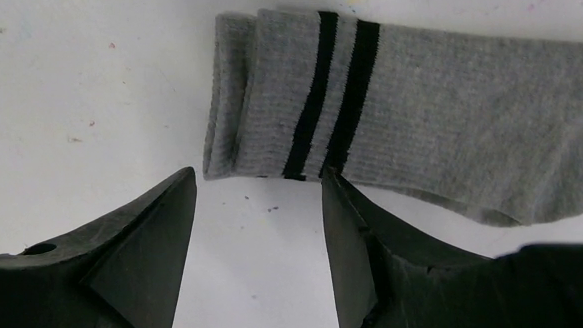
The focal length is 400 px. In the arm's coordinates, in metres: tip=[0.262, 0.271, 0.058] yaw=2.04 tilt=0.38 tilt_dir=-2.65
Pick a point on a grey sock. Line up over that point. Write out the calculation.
Grey sock: pixel (464, 123)
Spot straight below the gripper: (260, 139)
Gap right in the image ≈ 0.096 m
Gap up in the image ≈ 0.001 m
Image right, in the arm's axes = (cos(yaw), sin(yaw)) = (cos(2.04), sin(2.04)) = (-0.452, 0.892)
Image up, in the arm's axes = (-sin(yaw), cos(yaw)) = (-0.892, -0.452)
Move = gap right × image right + gap up × image up = 0.096 × (-0.452, 0.892) + 0.001 × (-0.892, -0.452) = (-0.044, 0.085) m
Goal = tip + move = (0.262, 0.271) + (-0.044, 0.085) = (0.218, 0.356) m
Length of the move = √((-0.044)² + 0.085²) = 0.096 m
Lined up already (within 0.02 m)? 0.096 ≥ 0.02, so no
